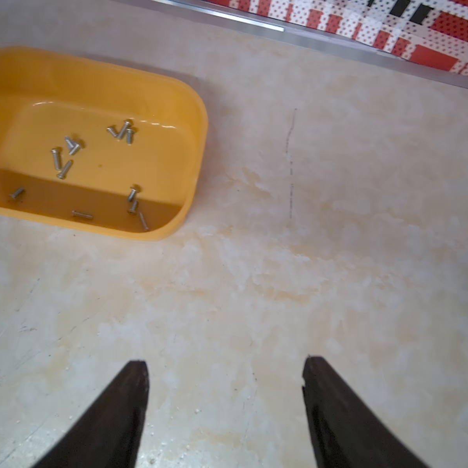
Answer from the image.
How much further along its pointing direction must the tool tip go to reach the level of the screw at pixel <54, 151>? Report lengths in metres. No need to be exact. Around 0.25 metres
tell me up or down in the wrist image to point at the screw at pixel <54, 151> Up
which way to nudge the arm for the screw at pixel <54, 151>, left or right Left
